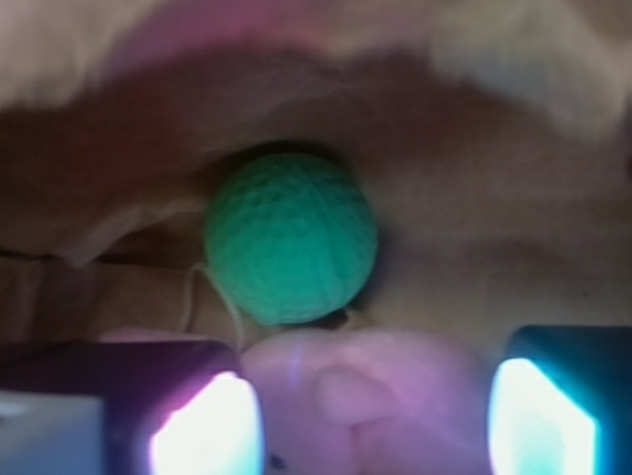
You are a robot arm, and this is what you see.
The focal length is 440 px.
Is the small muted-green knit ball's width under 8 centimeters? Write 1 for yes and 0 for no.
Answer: 1
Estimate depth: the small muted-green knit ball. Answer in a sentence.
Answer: The depth is 10.0 centimeters.
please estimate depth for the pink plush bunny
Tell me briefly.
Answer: Maybe 8.6 centimeters.
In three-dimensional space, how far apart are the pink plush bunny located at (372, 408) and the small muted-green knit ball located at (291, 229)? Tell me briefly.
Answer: Looks like 4.2 centimeters.
